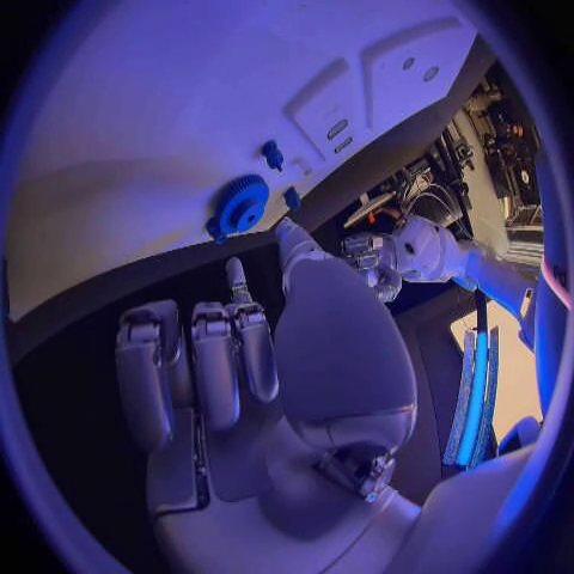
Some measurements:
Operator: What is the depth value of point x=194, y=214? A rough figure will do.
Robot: Approximately 14cm.
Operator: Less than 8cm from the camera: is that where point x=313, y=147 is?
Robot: no
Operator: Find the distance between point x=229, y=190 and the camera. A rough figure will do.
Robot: Approximately 13cm.
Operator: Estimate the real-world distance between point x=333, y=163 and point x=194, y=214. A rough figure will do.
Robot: I get 19cm.
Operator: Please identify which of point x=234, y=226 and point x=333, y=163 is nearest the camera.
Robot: Point x=234, y=226, by the look of it.
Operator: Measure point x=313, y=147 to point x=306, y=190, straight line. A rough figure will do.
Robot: Roughly 11cm in a straight line.
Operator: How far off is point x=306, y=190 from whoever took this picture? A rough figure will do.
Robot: 25cm from the camera.
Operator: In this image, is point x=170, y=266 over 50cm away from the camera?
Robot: no
